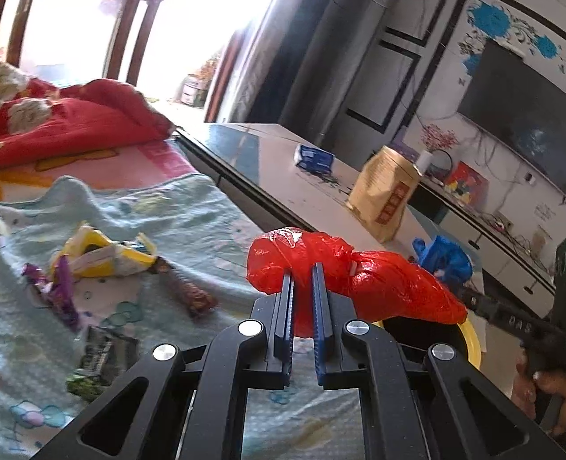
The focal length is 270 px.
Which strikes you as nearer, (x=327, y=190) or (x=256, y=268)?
(x=256, y=268)

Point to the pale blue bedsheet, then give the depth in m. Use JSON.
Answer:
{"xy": [194, 213], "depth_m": 0.371}

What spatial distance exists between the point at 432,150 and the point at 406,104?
46.1 centimetres

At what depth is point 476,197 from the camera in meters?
1.822

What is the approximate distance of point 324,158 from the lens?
1.087 meters

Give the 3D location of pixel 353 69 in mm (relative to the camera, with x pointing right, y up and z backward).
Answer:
(556, 1294, -1884)

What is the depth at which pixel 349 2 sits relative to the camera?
5.342ft

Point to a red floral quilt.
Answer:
(34, 115)

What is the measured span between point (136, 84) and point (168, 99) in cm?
137.3

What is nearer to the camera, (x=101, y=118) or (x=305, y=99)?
(x=101, y=118)

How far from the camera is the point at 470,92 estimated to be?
1590 millimetres

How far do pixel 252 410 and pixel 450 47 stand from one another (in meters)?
2.600

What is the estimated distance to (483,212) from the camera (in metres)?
1.796

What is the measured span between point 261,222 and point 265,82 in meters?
1.300

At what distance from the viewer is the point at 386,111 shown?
213.4 centimetres

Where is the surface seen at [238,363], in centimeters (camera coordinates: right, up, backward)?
(-1.2, -3.6, -6.8)

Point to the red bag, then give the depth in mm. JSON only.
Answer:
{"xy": [354, 279], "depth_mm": 137}

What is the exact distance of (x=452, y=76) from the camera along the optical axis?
1.678 meters

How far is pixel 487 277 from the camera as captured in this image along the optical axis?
162.7 centimetres

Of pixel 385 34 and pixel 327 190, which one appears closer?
pixel 327 190
